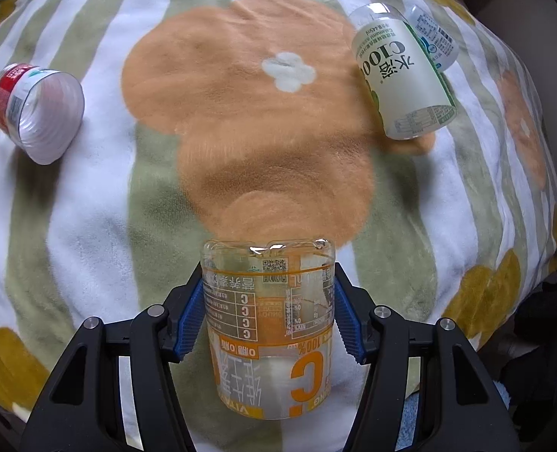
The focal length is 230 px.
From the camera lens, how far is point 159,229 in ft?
0.412

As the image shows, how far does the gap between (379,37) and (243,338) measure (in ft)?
0.658

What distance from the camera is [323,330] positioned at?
3.51 inches

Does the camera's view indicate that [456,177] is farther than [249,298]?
Yes

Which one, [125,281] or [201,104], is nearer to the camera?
[125,281]

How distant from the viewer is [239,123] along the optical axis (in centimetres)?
14.6

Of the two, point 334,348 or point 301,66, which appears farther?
point 301,66

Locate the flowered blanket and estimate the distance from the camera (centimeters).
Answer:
(80, 218), 11.0 centimeters

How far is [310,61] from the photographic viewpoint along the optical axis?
0.165 metres

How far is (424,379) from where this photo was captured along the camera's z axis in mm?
59

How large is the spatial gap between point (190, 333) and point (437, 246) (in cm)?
18.1

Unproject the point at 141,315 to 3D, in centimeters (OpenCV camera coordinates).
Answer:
(-4.9, 3.4, 7.1)

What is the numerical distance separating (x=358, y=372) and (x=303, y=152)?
16.1 cm

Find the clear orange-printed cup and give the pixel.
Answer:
[270, 328]

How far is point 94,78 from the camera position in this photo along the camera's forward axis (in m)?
0.123

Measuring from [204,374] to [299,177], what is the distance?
142mm

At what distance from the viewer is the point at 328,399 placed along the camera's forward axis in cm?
13.7

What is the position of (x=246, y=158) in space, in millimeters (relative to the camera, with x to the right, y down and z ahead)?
(-20, -43, 143)

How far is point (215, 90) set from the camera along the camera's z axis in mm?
146
